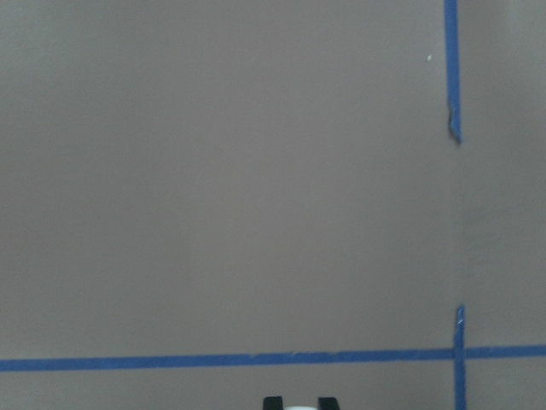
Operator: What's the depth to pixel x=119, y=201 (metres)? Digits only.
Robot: 0.314
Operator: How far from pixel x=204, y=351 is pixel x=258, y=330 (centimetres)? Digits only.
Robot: 4.7
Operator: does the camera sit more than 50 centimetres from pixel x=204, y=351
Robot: No
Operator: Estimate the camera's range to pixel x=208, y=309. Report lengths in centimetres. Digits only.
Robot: 31.8
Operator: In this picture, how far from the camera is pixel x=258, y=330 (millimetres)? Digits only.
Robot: 319
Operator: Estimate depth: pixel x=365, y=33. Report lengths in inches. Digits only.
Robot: 12.2
